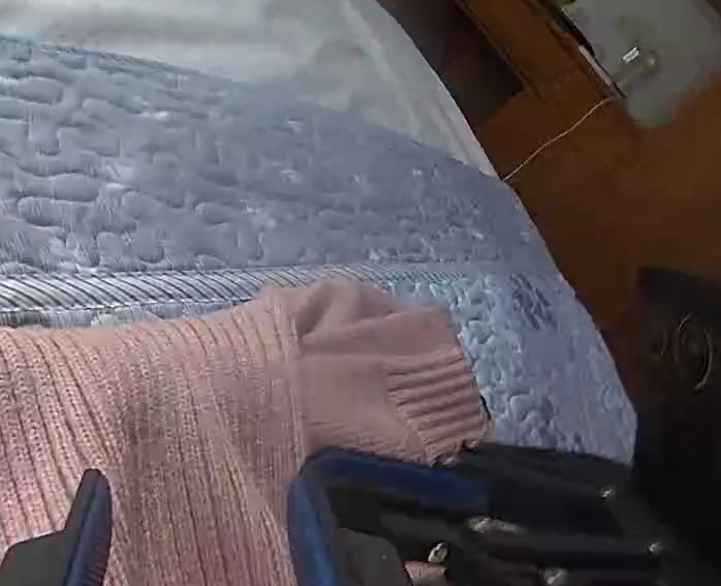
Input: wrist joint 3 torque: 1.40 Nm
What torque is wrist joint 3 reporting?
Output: Wrist joint 3 is reporting 1.40 Nm.
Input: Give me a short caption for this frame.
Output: Gripper over knitwear on a bed
Input: the depth at point (339, 400) (cm)?
Output: Looks like 29.0 cm.
Input: Please give distance of the point near (75, 403) from point (54, 134). In cm, please.
Output: Roughly 16.8 cm in a straight line.
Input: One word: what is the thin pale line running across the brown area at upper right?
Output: Cable
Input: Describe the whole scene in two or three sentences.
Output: A pink ribbed knit garment lies on a bed with a light blue quilted cover and a white sheet. Black and blue gripper jaws reach in from the bottom edge. A brown floor with a thin pale cable is visible at the upper right.
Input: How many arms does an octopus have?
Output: An octopus has eight arms.
